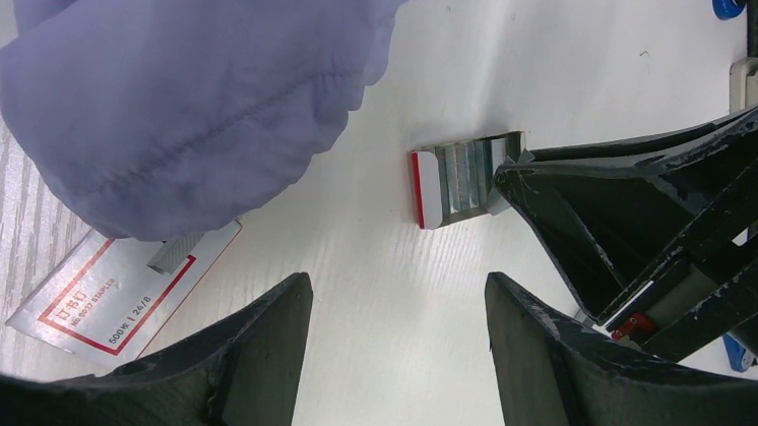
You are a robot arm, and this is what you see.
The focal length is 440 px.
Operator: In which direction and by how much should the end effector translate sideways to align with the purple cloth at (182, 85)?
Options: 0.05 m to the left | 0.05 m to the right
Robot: 0.05 m to the left
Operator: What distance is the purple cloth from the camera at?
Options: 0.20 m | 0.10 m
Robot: 0.10 m
